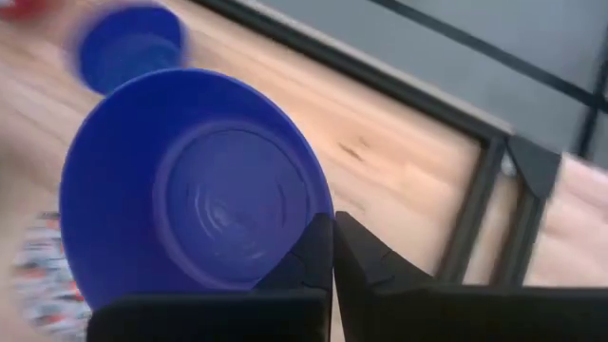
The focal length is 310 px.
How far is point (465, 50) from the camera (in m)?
1.29
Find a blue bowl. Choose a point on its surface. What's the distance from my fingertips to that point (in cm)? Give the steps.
Where the fingertips would meet: pixel (331, 226), depth ≈ 10.9 cm
Blue bowl: pixel (131, 42), depth ≈ 35.6 cm
Ahead = object depth - fingertip depth = 35.6 - 10.9 = 24.7 cm
Right of the fingertips ≈ -20.9 cm
Down from the fingertips ≈ -17.2 cm
Distance = √(ahead² + right² + down²) = √(24.7² + (-20.9)² + (-17.2)²) = 36.6 cm
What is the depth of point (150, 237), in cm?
14.6
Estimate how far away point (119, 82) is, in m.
0.35
